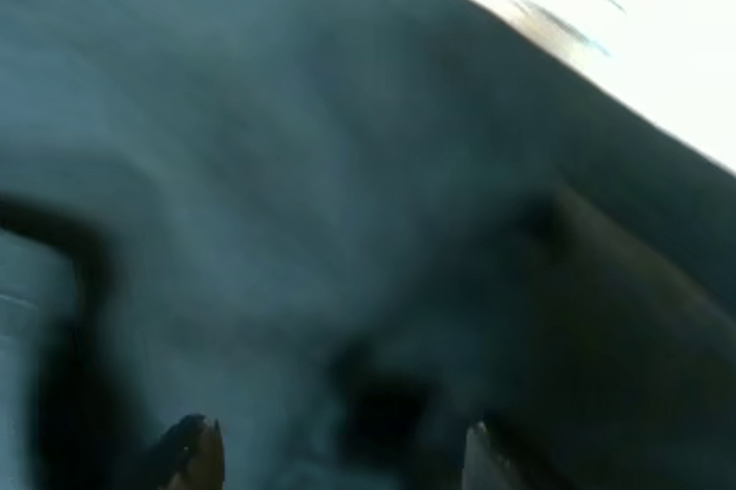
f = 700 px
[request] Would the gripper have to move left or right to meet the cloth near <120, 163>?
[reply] Left.
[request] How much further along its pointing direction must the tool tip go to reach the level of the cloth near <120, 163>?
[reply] ~69 millimeters.
